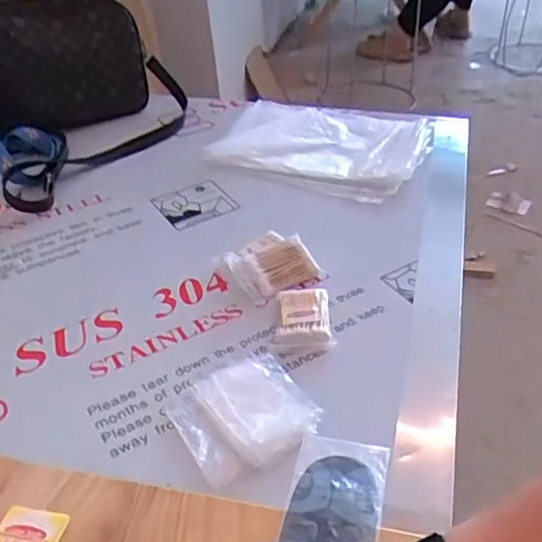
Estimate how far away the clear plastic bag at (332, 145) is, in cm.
93.3
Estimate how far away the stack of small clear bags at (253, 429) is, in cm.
54.1
